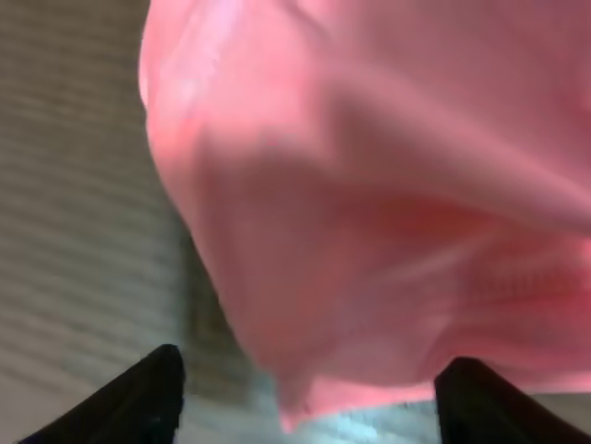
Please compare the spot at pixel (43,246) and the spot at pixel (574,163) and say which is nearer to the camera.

spot at pixel (574,163)

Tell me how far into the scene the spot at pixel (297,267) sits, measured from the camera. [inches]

3.9

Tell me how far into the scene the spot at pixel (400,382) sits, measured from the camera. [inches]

4.0

